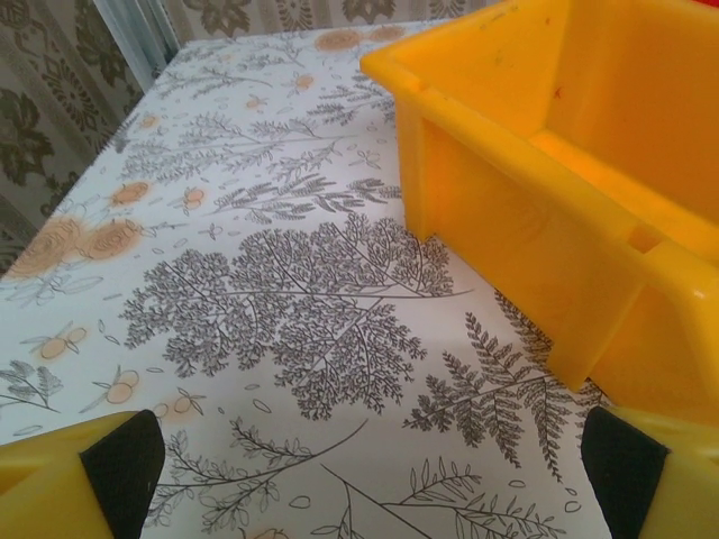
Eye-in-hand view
| gripper-frame offset to the orange-yellow bin at <557, 120> | right 10.4 cm, up 4.1 cm and forward 18.2 cm |
